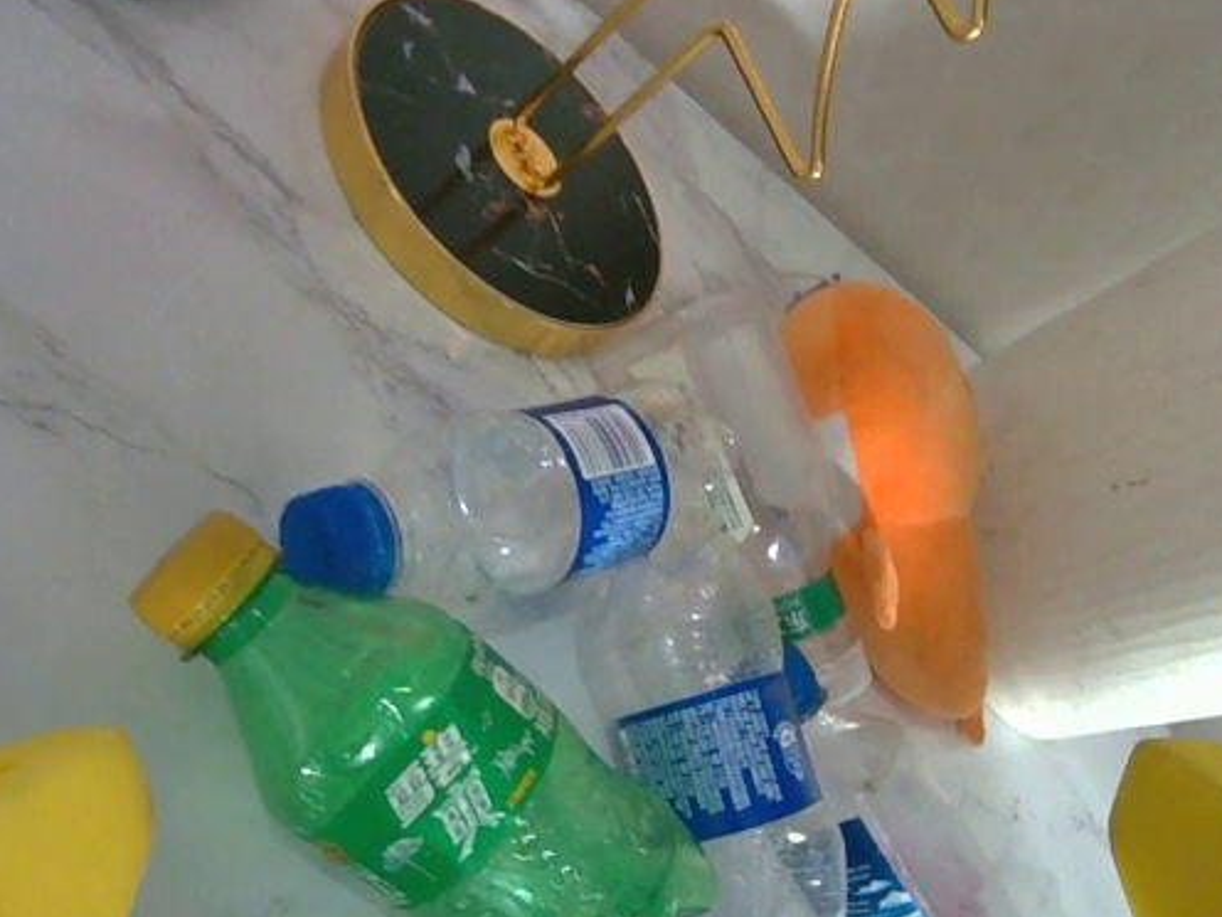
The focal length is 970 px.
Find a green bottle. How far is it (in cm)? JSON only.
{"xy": [407, 753], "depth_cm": 20.9}
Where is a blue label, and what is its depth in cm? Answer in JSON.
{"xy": [725, 753], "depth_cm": 28.5}
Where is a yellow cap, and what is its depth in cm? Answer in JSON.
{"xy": [220, 560], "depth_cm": 20.5}
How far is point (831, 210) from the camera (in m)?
0.628
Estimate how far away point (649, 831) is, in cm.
24.1
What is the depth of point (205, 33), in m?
0.316
